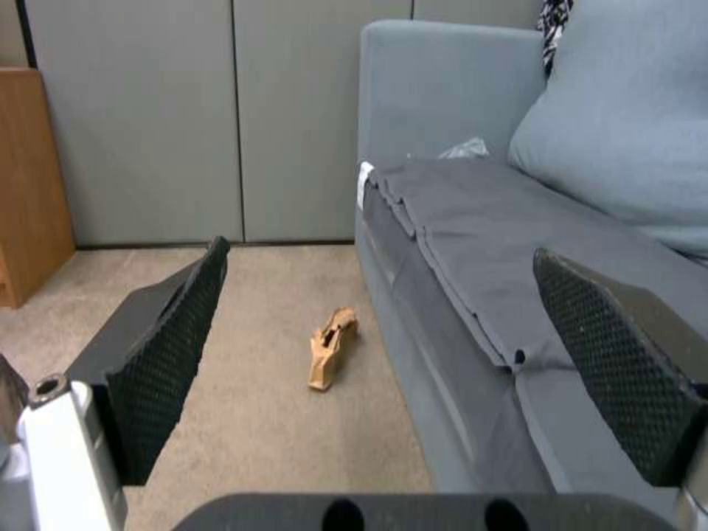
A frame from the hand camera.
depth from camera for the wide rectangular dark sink not in this picture
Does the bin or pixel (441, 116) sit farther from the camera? bin not visible
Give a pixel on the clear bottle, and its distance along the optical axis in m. not in the image
